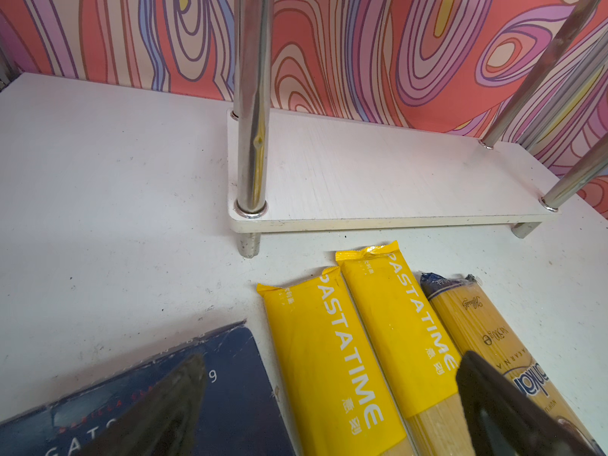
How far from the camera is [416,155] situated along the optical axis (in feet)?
1.26

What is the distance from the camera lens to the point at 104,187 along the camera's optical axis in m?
0.32

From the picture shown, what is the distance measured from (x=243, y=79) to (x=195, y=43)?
397 millimetres

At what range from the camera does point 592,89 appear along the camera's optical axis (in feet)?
1.93

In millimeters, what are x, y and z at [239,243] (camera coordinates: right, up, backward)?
(-71, -16, -300)

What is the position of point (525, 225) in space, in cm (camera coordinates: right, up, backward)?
(37.5, 0.3, -39.7)

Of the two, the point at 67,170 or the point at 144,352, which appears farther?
the point at 67,170

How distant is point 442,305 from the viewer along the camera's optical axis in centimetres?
27.2

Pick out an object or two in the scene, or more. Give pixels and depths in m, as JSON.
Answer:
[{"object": "counter", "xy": [81, 197], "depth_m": 0.306}, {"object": "wide blue box", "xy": [239, 395], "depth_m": 0.158}]

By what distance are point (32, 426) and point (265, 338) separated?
142mm

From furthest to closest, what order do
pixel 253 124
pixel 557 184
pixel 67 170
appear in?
pixel 557 184, pixel 67 170, pixel 253 124

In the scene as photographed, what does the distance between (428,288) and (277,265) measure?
0.18 meters

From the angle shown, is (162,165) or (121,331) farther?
(162,165)

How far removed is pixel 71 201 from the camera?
11.88 inches

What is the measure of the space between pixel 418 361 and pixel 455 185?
0.24 m

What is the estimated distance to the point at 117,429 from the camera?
0.224ft

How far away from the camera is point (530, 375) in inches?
9.17

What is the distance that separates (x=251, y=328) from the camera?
0.25 metres
